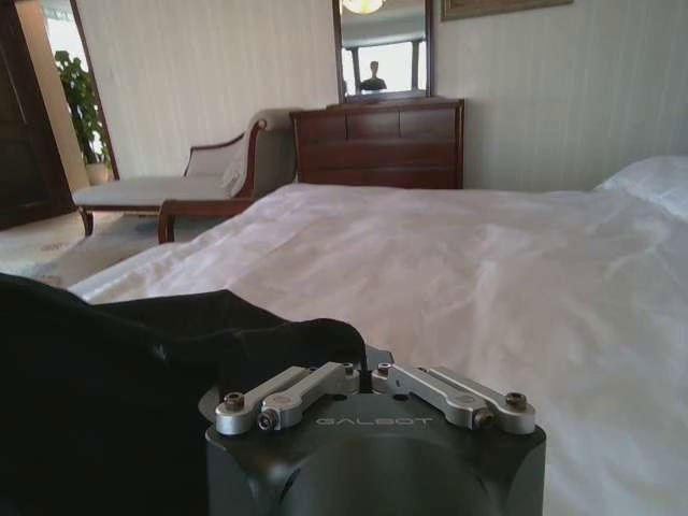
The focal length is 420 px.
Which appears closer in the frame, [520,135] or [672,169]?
[672,169]

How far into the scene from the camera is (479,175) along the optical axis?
3096mm

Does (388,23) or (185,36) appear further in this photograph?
(185,36)

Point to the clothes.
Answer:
(119, 387)

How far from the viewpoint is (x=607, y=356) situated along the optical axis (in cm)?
43.6

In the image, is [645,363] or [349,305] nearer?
[645,363]

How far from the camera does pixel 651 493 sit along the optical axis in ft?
0.976

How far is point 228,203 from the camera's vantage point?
157.8cm

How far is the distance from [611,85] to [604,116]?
0.619 feet

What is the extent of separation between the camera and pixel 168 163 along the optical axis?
3.869 metres

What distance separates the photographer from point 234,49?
3.317m

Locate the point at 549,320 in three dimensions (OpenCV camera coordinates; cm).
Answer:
(25.3, 7.2, 50.0)

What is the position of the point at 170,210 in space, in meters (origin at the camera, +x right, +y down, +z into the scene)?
(-0.655, -0.197, 1.642)

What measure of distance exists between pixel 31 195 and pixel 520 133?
446.9cm

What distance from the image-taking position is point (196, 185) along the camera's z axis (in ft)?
10.625

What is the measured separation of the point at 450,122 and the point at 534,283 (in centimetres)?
221.7

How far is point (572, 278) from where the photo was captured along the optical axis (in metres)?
0.596

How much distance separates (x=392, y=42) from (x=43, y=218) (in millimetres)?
3775
